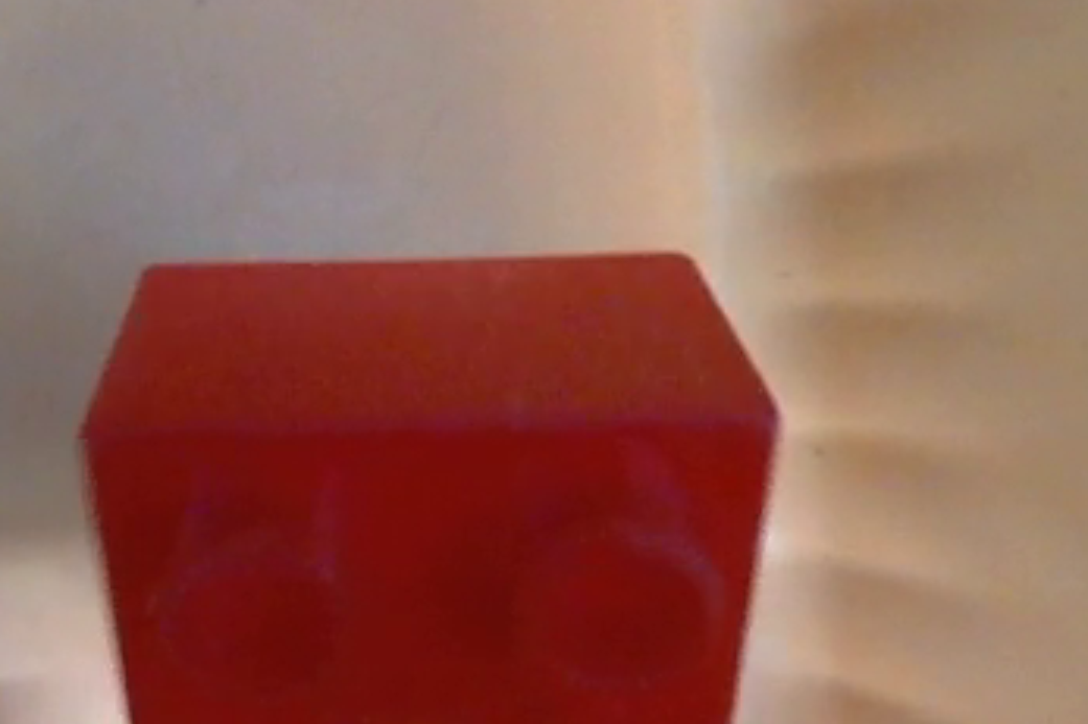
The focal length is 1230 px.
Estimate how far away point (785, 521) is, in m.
0.149
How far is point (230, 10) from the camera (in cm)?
12.0
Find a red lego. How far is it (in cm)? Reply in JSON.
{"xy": [427, 509], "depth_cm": 5.8}
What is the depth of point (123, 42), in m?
0.116
